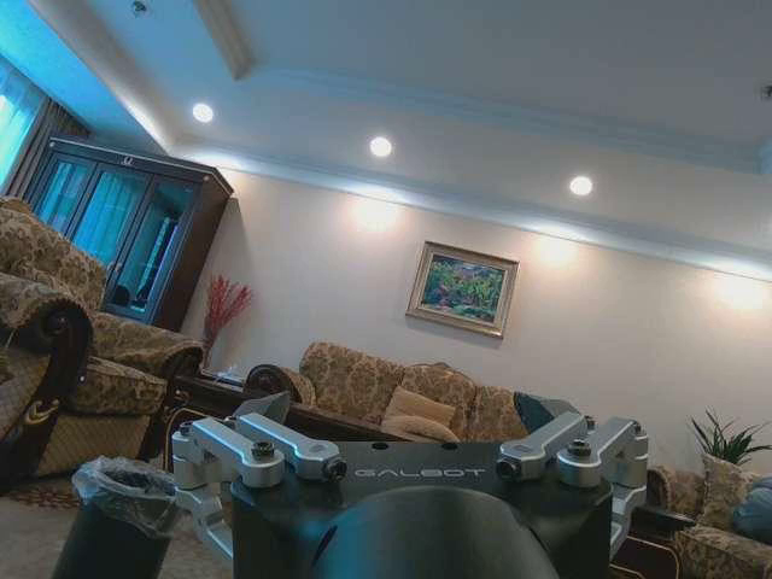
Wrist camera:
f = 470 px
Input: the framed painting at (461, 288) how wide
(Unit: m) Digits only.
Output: 0.79
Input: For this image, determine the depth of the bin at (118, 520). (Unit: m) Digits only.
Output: 1.02
